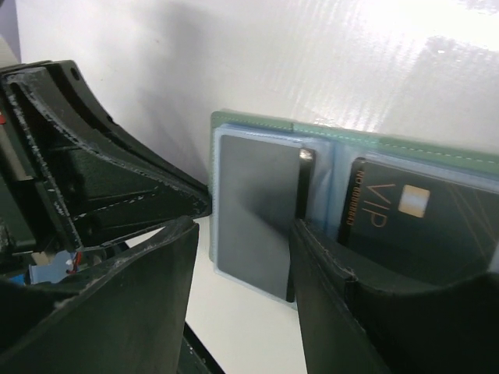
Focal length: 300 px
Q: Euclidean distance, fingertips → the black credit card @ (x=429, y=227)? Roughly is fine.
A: around 8 centimeters
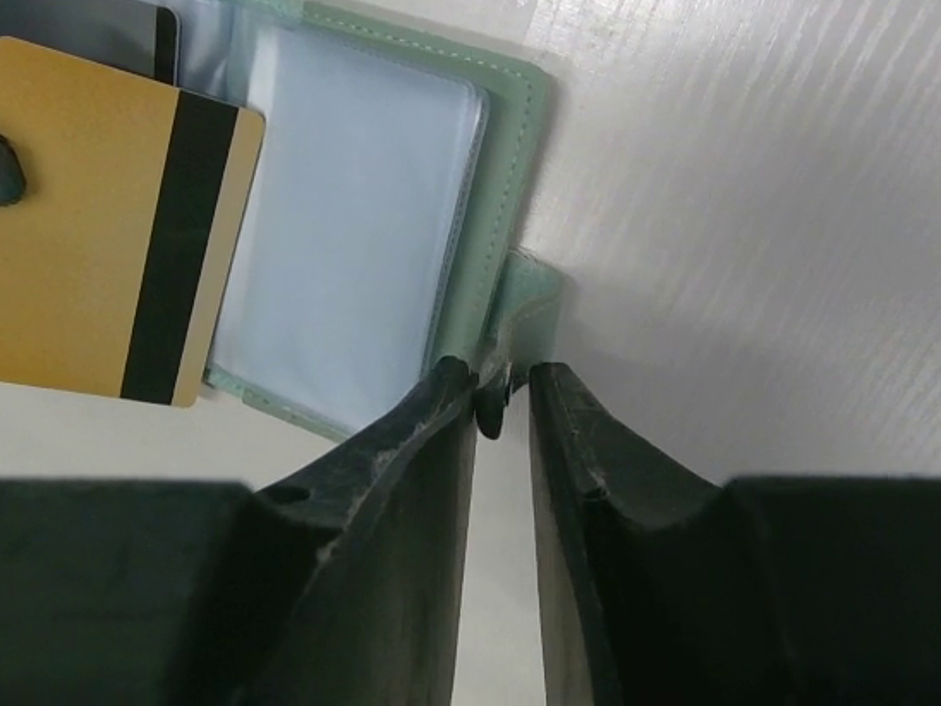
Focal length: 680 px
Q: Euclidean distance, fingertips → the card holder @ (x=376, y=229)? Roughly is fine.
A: around 4 centimeters
